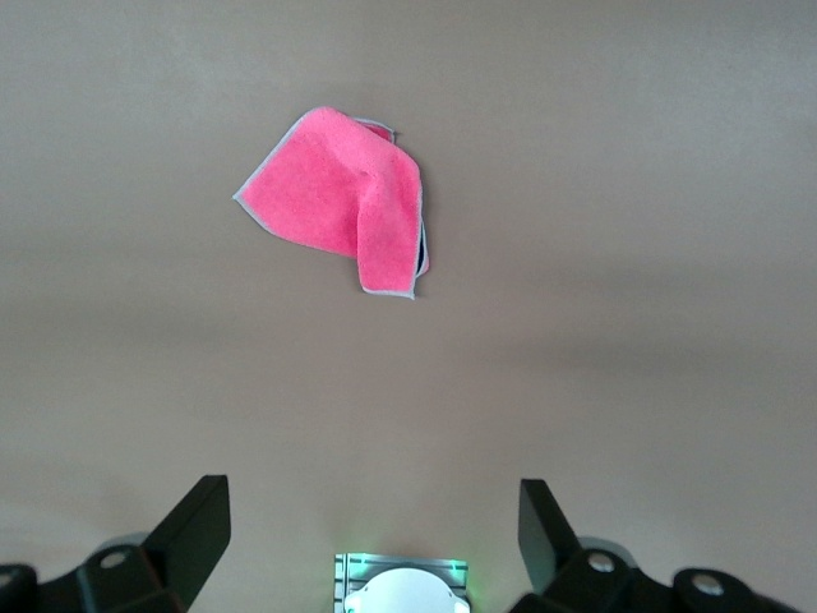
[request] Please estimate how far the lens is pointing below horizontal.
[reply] 72°
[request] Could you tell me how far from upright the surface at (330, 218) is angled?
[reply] 89°
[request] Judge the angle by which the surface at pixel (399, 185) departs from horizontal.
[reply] 41°
